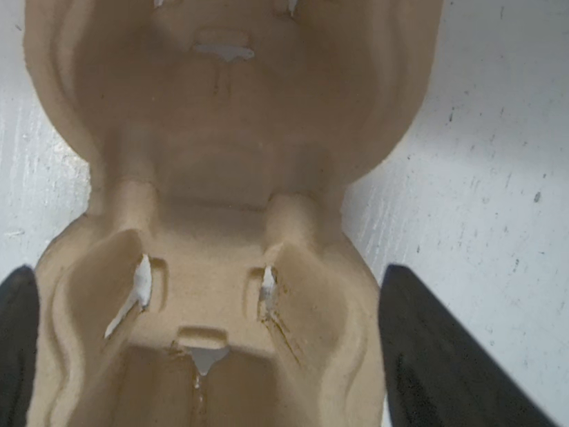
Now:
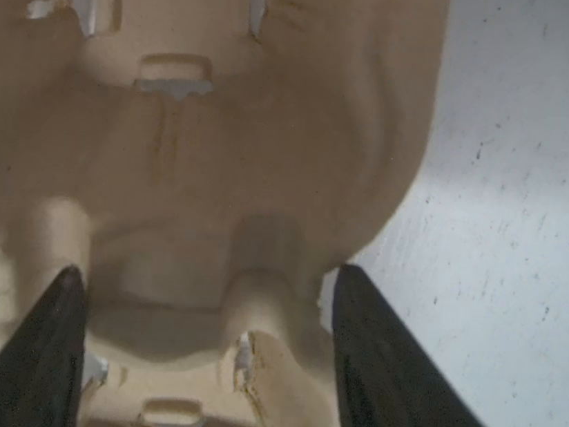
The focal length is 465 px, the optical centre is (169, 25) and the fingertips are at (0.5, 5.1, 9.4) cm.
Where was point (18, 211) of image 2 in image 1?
[111, 128]
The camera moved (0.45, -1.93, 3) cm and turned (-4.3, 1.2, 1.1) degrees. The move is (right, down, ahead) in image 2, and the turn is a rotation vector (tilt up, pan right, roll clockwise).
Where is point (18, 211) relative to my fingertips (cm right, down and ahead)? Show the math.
In image 1: (111, 128)
Lens distortion: small
Corrected for the turn = (111, 128) rotated by (4.3, -1.2, -1.1) degrees = (104, 93)
Disparity in y = 93 − 211 = -118 px
Pixels from centre = 93 − 25 = 68 px
Depth = (focal length × move down − pixels from centre × move ahead) ÷ disparity = (465 × (-1.93) − 68 × 3) ÷ (-118) = (-897.45 − 204) ÷ (-118) = -1101.45 ÷ (-118) = 9.3 cm
Right of the camera ≈ -3.1 cm
Down from the camera ≈ 3.5 cm
Offset = (right, down, depth) − fingertips = (-3.1, 3.5, 9.3) − (0.5, 5.1, 9.4) = (-3.6, -1.6, -0.1) cm
If I closed now, would that point be between the fingertips? maybe
